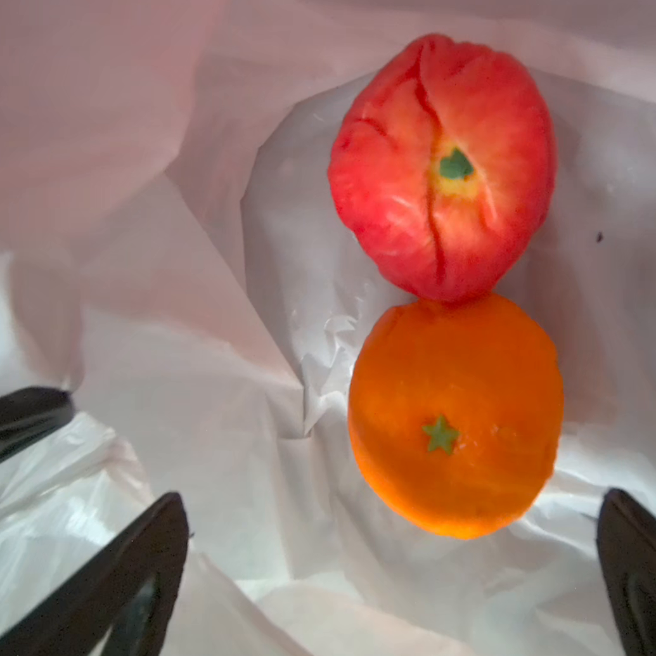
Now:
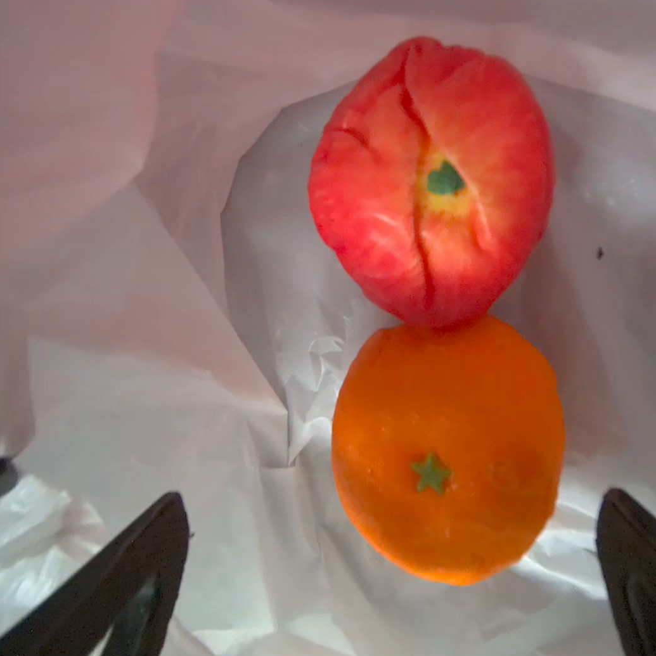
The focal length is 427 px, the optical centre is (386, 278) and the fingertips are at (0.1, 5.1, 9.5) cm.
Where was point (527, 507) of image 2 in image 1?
[528, 465]
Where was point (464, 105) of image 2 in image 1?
[473, 97]
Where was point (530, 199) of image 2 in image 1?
[533, 184]
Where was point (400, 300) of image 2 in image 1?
[413, 275]
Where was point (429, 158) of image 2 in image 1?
[441, 146]
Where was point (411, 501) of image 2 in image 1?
[422, 459]
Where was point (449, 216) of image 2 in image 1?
[459, 198]
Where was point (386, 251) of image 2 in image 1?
[401, 230]
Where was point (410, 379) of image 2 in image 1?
[422, 349]
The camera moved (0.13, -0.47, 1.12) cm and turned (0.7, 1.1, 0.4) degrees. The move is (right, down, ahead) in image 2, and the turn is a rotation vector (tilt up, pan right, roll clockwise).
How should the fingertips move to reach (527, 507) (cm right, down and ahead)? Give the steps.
Same point in image 1: (528, 465)
Lens distortion: small
Without the rotation = (528, 465) rotated by (-0.7, -1.1, -0.4) degrees = (521, 469)
Shift in y = 469 - 507 = -38 px
Pixels from centre = 469 - 278 = 191 px
Depth = (focal length × move down - pixels from centre × move ahead) / shift = (427 × (-0.47) - 191 × 1.12) / (-38) = (-200.69 - 213.92) / (-38) = -414.61 / (-38) = 10.9 cm
Right of the camera ≈ 3.6 cm
Down from the camera ≈ 5.5 cm
From the fingertips = (right, down, depth) - fingertips = (3.6, 5.5, 10.9) - (0.1, 5.1, 9.5) = (3.5, 0.4, 1.4) cm
Between the fingers? maybe
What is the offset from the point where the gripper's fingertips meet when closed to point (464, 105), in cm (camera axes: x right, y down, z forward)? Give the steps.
Same point in image 1: (473, 97)
Lens distortion: small
Without the rotation = (473, 97) rotated by (-0.7, -1.1, -0.4) degrees = (463, 103)
Shift in y = 103 - 105 = -2 px, too small to triangulate
Depth by eye ≈ 10.5 cm
Right of the camera ≈ 1.9 cm
Down from the camera ≈ -4.0 cm
From the fingertips = (right, down, depth) - fingertips = (1.9, -4.0, 10.5) - (0.1, 5.1, 9.5) = (1.8, -9.1, 1.0) cm
Between the fingers? no
